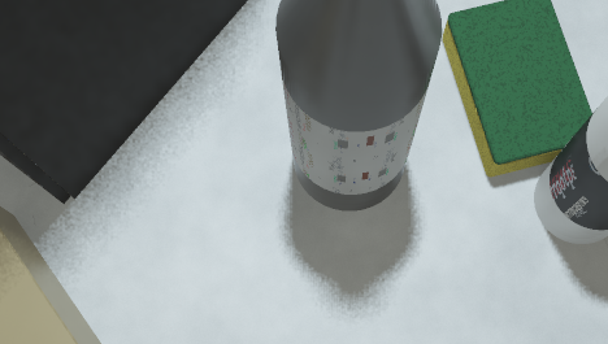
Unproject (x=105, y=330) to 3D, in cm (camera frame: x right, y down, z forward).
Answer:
(-12.7, 10.2, 51.9)

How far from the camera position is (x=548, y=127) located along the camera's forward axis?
1.695 feet

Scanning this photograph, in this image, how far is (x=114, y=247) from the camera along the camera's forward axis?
53.6cm

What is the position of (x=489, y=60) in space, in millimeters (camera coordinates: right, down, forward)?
(122, -73, 532)

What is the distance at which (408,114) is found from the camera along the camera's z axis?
0.400m

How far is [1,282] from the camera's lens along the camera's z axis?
46.4 cm

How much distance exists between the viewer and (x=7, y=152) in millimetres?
450

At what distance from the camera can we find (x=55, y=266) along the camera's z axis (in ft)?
1.749

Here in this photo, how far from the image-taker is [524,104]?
522 mm

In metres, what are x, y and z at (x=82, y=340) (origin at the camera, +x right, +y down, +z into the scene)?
(-0.128, 0.098, 0.469)

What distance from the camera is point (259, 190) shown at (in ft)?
1.787

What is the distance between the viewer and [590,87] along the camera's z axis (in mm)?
560
